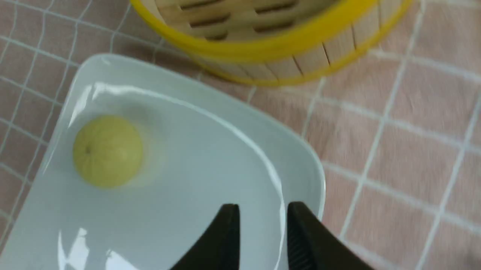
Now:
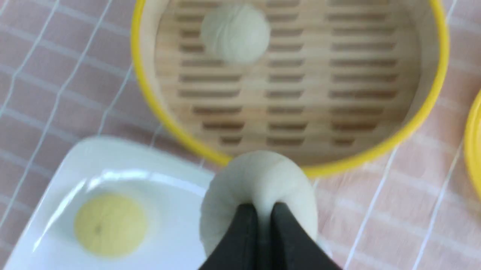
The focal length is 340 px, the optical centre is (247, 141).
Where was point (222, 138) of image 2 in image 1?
[209, 36]
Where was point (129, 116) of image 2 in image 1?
[133, 36]
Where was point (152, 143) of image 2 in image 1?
[153, 60]
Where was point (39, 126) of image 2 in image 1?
[63, 61]
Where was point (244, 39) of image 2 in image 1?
out of view
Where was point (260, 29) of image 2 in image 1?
out of view
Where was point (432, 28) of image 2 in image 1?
out of view
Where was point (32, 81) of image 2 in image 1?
[58, 19]
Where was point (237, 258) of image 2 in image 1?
on the gripper
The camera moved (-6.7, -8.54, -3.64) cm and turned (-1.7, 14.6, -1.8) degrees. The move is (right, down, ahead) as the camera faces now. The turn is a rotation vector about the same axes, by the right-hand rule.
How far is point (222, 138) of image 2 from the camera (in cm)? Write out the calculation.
In image 1: (209, 36)
Lens distortion: small
Without the rotation = (209, 36) rotated by (1.7, -14.6, 1.8) degrees = (120, 15)
Shift in y = 15 − 138 = -123 px
Pixels from centre = 15 − 141 = -126 px
Depth = (focal length × move down − pixels from centre × move ahead) ÷ shift = (340 × (-8.54) − (-126) × (-3.64)) ÷ (-123) = (-2903.6 − 458.64) ÷ (-123) = -3362.24 ÷ (-123) = 27.3 cm
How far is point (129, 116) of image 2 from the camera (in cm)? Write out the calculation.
In image 1: (133, 36)
Lens distortion: small
Without the rotation = (133, 36) rotated by (1.7, -14.6, 1.8) degrees = (27, 5)
Shift in y = 5 − 116 = -111 px
Pixels from centre = 5 − 141 = -136 px
Depth = (focal length × move down − pixels from centre × move ahead) ÷ shift = (340 × (-8.54) − (-136) × (-3.64)) ÷ (-111) = (-2903.6 − 495.04) ÷ (-111) = -3398.64 ÷ (-111) = 30.6 cm
